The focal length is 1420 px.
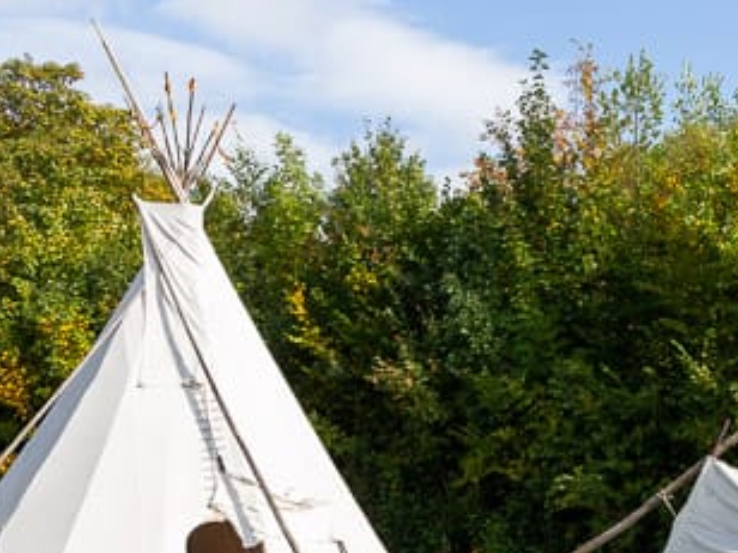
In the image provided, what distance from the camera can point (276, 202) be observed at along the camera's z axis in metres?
20.7

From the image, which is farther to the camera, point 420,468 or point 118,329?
point 420,468

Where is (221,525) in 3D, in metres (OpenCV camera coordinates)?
(-1.65, 2.81, 15.97)

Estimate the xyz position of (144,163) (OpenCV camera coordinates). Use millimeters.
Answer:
(-5739, -2872, 37399)

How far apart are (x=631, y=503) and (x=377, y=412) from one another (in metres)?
4.30

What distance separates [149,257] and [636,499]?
594 centimetres

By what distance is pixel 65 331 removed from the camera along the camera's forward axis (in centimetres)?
2119

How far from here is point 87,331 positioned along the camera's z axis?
21440 millimetres

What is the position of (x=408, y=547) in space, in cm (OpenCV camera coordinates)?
(51, 349, 1811)

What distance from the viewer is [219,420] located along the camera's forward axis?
44.1 ft

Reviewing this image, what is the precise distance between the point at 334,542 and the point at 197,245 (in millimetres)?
3272

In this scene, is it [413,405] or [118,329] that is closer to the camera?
[118,329]

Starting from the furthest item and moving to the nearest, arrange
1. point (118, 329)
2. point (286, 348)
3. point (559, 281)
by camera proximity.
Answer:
point (286, 348), point (559, 281), point (118, 329)

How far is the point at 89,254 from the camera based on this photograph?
22608mm

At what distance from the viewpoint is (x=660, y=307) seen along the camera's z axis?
52.7 ft

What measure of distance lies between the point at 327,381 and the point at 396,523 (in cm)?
216

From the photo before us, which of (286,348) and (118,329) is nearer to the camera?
(118,329)

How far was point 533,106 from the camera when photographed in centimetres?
1791

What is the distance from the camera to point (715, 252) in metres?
15.2

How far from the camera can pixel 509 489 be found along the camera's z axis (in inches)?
686

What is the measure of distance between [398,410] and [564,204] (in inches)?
132

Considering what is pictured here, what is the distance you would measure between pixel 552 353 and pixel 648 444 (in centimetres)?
165

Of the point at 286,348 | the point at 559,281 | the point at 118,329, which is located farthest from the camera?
the point at 286,348
